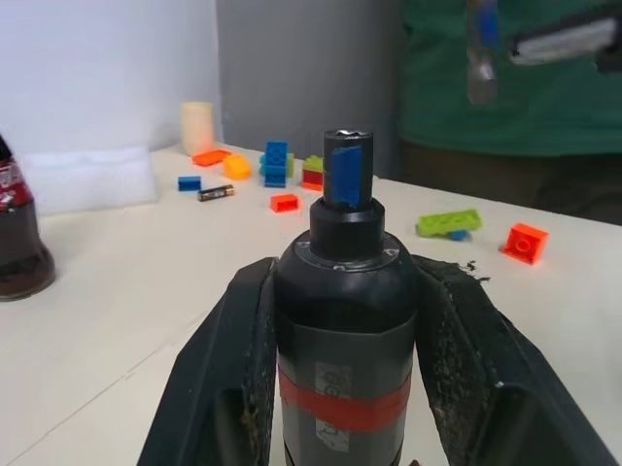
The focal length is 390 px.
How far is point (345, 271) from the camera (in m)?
0.078
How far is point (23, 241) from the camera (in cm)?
31.3
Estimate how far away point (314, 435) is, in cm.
9.0
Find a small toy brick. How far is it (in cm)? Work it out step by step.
Location: (526, 243)
Opposite edges: (519, 260), (532, 227)
Apparent span = sqrt((532 - 519)**2 + (260 - 227)**2) = 35 px
Real span ~ 3.6 cm
Depth = focal length * real span / apparent span = 390 * 3.6 / 35 = 40.1 cm
